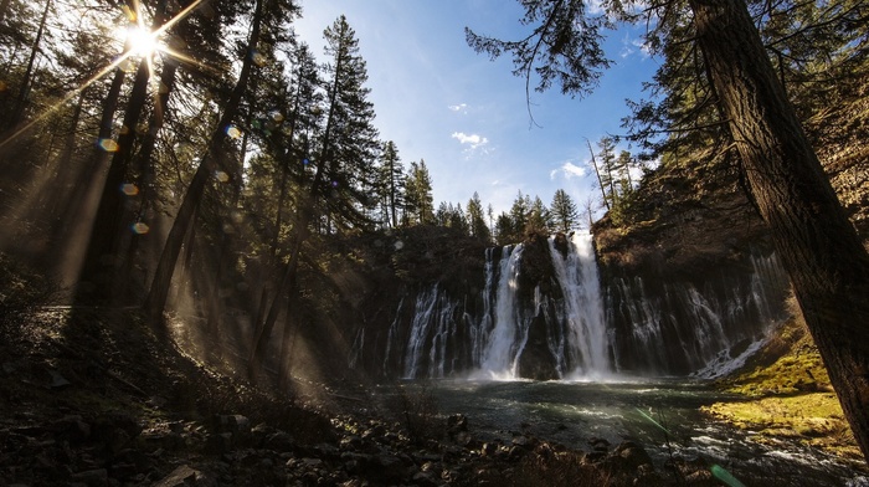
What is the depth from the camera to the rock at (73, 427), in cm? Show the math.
Edges: (52, 429), (90, 429)
Real span across the view ≈ 37.8 cm
Span in the image = 90 − 52 = 38 px
Focal length ≈ 390 px
Depth = focal length × real span ÷ span in the image = 390 × 37.8 ÷ 38 = 387.9 cm
